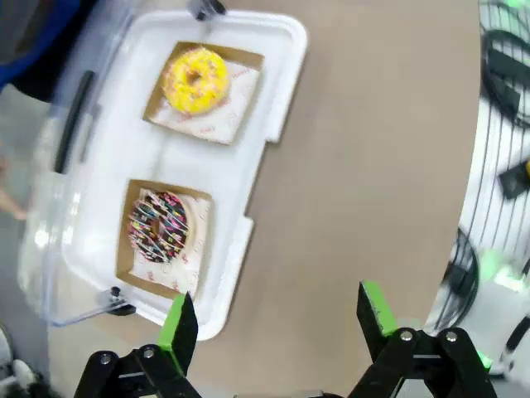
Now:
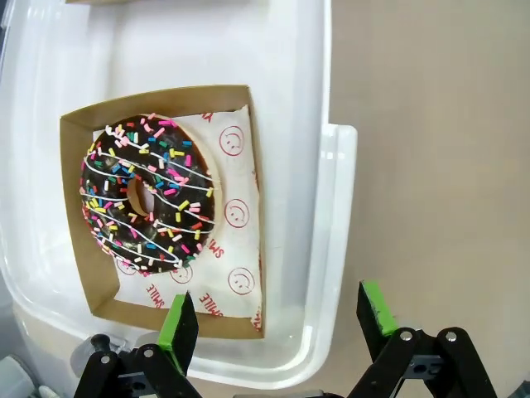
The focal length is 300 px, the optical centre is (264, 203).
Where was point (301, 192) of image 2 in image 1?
[227, 244]
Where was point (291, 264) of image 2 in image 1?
[215, 276]
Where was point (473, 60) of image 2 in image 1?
[337, 194]
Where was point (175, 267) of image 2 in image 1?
[164, 261]
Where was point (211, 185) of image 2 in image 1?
[188, 230]
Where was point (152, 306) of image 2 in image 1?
[147, 280]
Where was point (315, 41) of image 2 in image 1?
[248, 176]
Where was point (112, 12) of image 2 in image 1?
[163, 127]
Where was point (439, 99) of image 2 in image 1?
[308, 213]
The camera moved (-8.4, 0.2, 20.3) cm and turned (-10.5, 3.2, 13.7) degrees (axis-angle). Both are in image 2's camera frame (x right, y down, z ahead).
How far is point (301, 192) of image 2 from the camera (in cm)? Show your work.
Same point in image 1: (227, 244)
Lens distortion: small
Without the rotation = (227, 244) rotated by (10.5, -3.2, -13.7) degrees = (215, 199)
Disparity in x = 215 - 301 = -86 px
Pixels from centre = 215 - 264 = -49 px
Depth = (focal length · move right - pixels from centre · move ahead) / disparity = (300 · (-8.4) - (-49) · 20.3) / (-86) = (-2520 - (-994.7)) / (-86) = -1525.3 / (-86) = 17.7 cm
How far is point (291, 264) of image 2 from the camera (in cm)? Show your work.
Same point in image 1: (215, 276)
Lens distortion: small
Without the rotation = (215, 276) rotated by (10.5, -3.2, -13.7) degrees = (211, 232)
Disparity in x = 211 - 291 = -80 px
Pixels from centre = 211 - 264 = -53 px
Depth = (focal length · move right - pixels from centre · move ahead) / disparity = (300 · (-8.4) - (-53) · 20.3) / (-80) = (-2520 - (-1075.9)) / (-80) = -1444.1 / (-80) = 18.1 cm
